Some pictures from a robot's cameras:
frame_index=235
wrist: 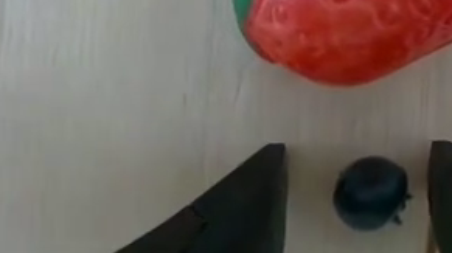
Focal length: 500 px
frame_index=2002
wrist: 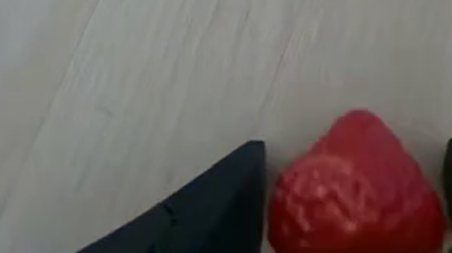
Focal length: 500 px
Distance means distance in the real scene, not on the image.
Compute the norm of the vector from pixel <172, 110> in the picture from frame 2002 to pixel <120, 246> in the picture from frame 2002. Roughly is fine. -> ~57 mm.
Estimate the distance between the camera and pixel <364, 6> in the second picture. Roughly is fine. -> ~116 mm.
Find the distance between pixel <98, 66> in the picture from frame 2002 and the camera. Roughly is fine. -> ~124 mm.
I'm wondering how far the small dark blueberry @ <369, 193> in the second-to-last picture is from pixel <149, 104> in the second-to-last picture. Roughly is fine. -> ~47 mm.
